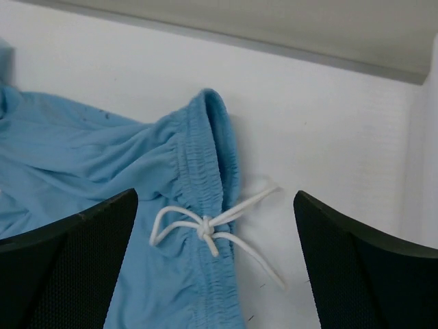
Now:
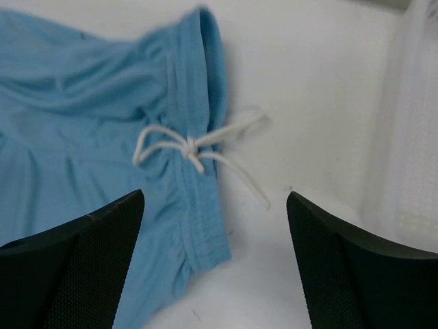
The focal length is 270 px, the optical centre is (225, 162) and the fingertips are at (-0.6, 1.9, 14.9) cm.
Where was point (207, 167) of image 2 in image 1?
[223, 248]
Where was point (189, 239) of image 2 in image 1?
out of view
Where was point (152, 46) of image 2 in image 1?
[165, 132]
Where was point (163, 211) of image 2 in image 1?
[180, 294]
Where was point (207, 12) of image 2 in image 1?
[212, 94]
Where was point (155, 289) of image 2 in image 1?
out of view
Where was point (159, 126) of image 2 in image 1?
[175, 206]
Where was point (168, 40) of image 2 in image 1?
[179, 124]
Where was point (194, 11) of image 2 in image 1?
[199, 95]
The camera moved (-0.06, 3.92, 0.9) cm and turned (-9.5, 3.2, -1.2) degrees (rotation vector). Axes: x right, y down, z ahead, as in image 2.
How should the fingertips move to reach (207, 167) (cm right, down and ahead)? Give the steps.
In image 1: (223, 248)
Lens distortion: small
Without the rotation = (223, 248) rotated by (9.5, -3.2, 1.2) degrees = (207, 201)
Shift in y = 201 - 167 = 34 px
Pixels from centre = 201 - 162 = 39 px
Depth = (focal length × move down - pixels from centre × move ahead) / shift = (270 × 3.92 - 39 × 0.9) / 34 = (1058.4 - 35.1) / 34 = 1023.3 / 34 = 30.1 cm
Right of the camera = (x - centre x) × depth / focal length = (207 - 225) × 30.1 / 270 = -2.0 cm
Down from the camera = (y - centre y) × depth / focal length = (167 - 162) × 30.1 / 270 = 0.6 cm
Offset = (right, down, depth) - fingertips = (-2.0, 0.6, 30.1) - (-0.6, 1.9, 14.9) = (-1.4, -1.3, 15.2) cm
If I closed now, would that point be between the fingertips? no
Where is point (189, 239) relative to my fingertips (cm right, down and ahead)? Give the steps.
In image 1: out of view, so can't triangulate
Estimated depth ≈ 27.8 cm
Right of the camera = (x - centre x) × depth / focal length = (189 - 225) × 27.8 / 270 = -3.7 cm
Down from the camera = (y - centre y) × depth / focal length = (239 - 162) × 27.8 / 270 = 7.9 cm
Offset = (right, down, depth) - fingertips = (-3.7, 7.9, 27.8) - (-0.6, 1.9, 14.9) = (-3.1, 6.0, 12.9) cm
If I closed now, would that point be between the fingertips? no
